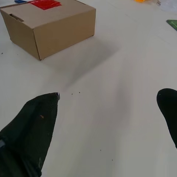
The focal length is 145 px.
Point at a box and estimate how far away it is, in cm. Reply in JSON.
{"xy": [46, 25], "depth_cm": 24.0}
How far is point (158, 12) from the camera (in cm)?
56.2
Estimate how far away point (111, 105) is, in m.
0.22
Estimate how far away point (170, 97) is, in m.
0.08
